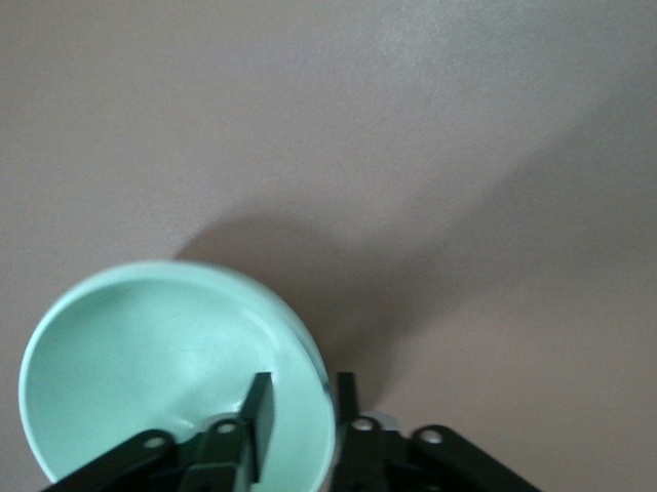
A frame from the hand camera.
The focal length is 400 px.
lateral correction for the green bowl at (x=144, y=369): left
